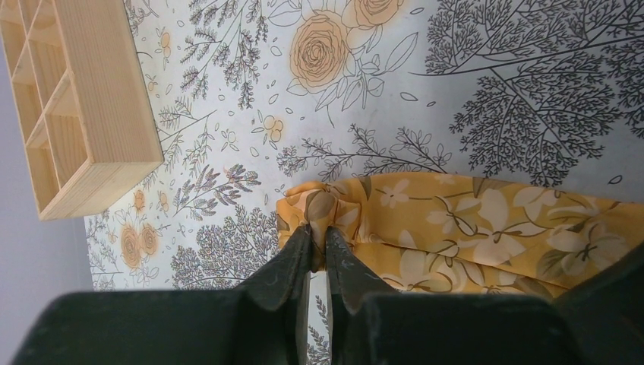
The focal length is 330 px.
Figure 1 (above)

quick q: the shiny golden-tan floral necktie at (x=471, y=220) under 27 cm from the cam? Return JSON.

{"result": true}

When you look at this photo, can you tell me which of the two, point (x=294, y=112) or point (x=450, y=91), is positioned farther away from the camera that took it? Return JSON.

{"result": "point (x=294, y=112)"}

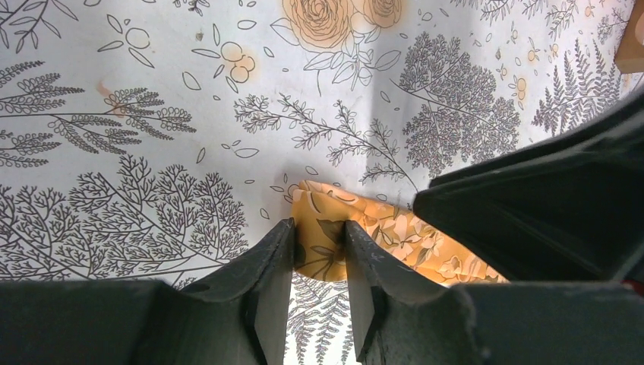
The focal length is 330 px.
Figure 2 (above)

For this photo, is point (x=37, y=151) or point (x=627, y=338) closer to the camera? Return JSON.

{"result": "point (x=627, y=338)"}

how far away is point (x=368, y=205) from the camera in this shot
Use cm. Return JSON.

{"result_cm": 19.0}

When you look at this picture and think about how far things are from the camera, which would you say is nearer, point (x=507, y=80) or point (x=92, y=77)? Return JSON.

{"result": "point (x=92, y=77)"}

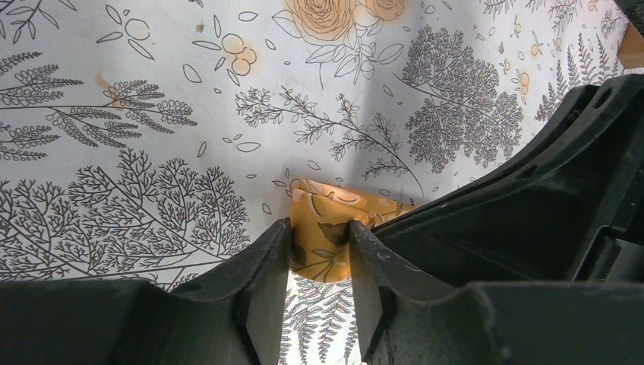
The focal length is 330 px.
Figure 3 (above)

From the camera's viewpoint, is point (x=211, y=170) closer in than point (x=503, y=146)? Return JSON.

{"result": true}

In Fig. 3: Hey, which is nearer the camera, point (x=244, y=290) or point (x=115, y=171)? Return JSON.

{"result": "point (x=244, y=290)"}

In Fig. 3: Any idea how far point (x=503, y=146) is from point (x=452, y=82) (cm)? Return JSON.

{"result_cm": 7.6}

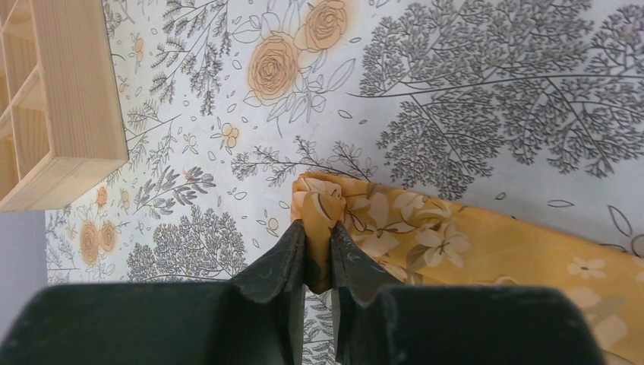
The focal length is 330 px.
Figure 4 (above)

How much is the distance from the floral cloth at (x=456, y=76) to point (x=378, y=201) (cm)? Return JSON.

{"result_cm": 6.3}

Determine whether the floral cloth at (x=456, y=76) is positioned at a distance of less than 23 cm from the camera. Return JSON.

{"result": true}

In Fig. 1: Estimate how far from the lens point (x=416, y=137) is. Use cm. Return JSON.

{"result_cm": 14.9}

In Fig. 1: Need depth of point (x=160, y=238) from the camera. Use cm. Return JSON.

{"result_cm": 29.1}

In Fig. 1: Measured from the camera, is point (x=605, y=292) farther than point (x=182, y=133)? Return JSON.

{"result": false}

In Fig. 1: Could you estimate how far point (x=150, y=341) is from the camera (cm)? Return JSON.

{"result_cm": 3.1}

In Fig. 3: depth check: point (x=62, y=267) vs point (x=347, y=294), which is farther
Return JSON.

{"result": "point (x=347, y=294)"}

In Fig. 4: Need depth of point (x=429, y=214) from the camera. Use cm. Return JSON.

{"result_cm": 13.5}

